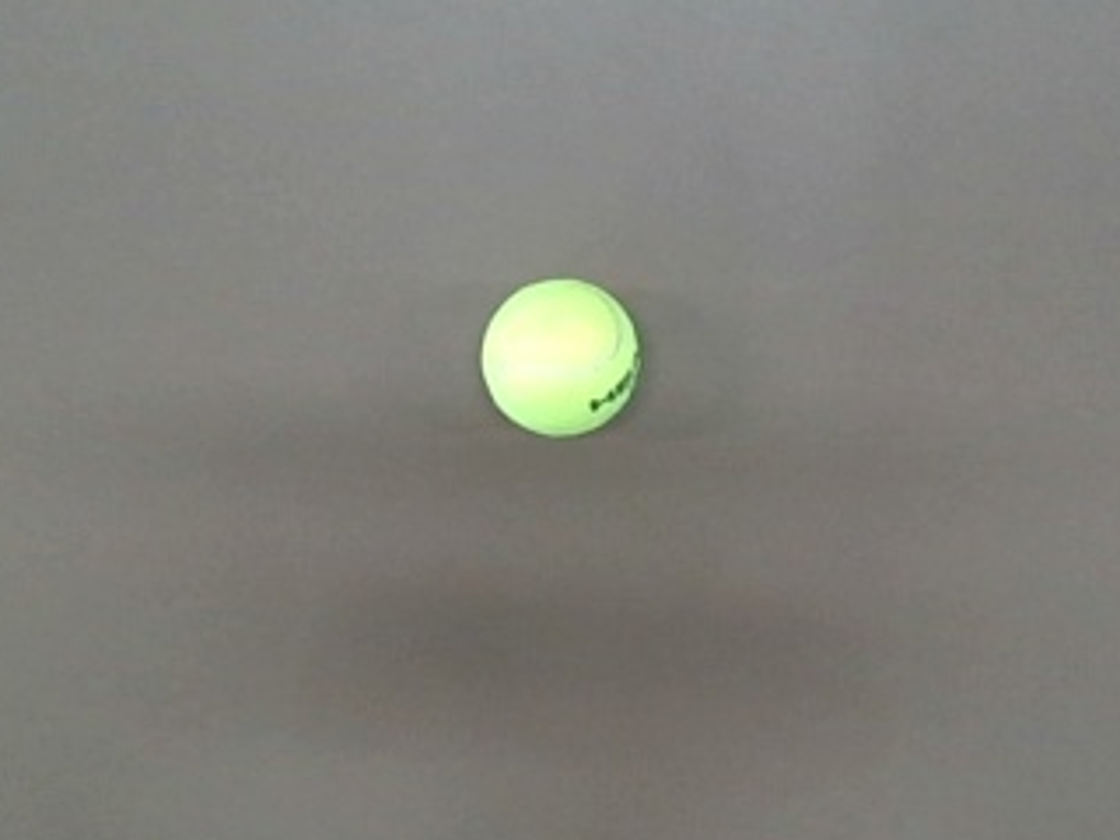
Before I pick it up, is the yellow-green tennis ball seen at (565, 341) wider than 3.1 centimetres? (yes/no) -> yes
